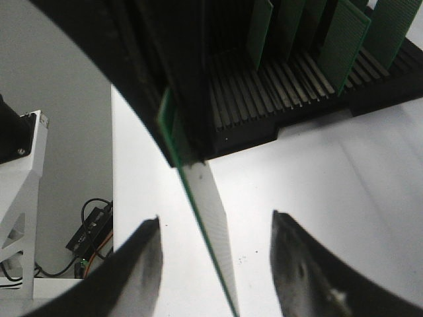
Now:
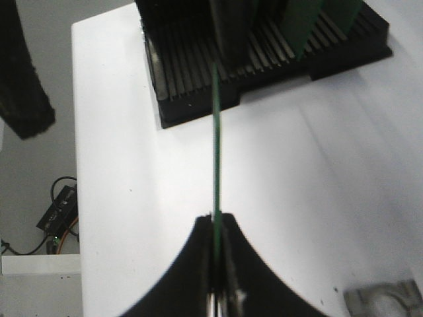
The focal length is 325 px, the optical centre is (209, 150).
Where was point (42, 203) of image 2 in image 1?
[72, 224]
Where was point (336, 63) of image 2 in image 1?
[378, 98]
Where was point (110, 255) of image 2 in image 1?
hidden
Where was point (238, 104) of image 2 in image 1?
[275, 138]
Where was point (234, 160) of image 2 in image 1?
[272, 196]
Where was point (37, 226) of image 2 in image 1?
[66, 247]
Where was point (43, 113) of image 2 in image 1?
moved
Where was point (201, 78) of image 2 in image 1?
[238, 112]
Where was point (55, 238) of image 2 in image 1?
[83, 260]
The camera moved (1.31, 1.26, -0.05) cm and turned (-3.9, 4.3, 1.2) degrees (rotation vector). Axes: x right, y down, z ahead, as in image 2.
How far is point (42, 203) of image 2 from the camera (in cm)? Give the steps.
Match in image 1: (72, 224)
Lens distortion: small
With the camera's turn undone = (72, 224) rotated by (3.9, -4.3, -1.2) degrees = (46, 206)
Shift in x = 46 - 42 = 4 px, too small to triangulate
Estimated depth ≈ 124.7 cm
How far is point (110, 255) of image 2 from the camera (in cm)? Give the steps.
Match in image 1: hidden, so can't triangulate
Estimated depth ≈ 30.6 cm
